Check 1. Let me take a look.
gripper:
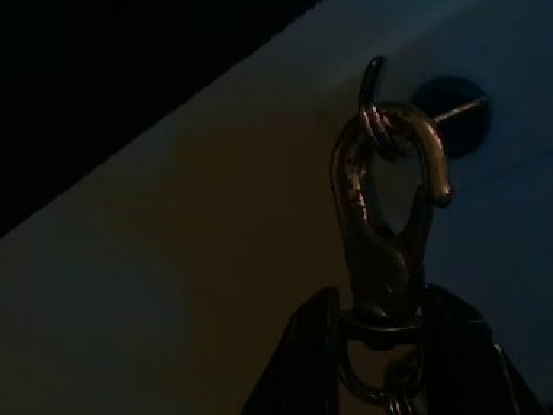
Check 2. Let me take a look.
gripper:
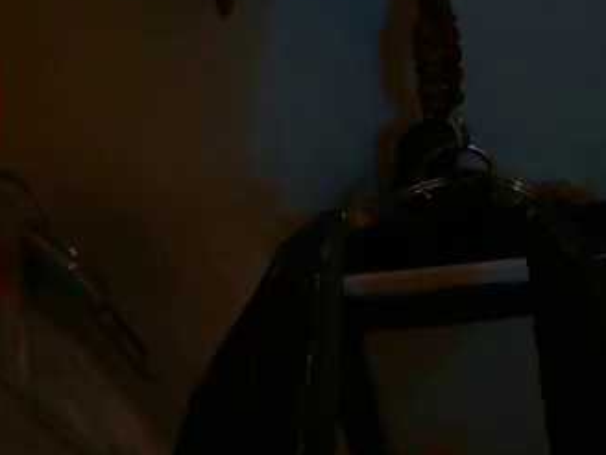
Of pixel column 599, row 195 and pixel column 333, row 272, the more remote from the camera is pixel column 599, row 195.
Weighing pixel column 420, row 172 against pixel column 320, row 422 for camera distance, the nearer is pixel column 320, row 422.
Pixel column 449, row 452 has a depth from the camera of 13.8cm.
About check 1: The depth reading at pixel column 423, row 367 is 9.6cm.
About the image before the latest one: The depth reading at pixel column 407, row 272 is 9.9cm.
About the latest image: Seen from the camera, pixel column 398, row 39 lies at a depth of 12.2cm.
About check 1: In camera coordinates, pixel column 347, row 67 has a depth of 13.1cm.
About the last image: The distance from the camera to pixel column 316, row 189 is 14.4cm.
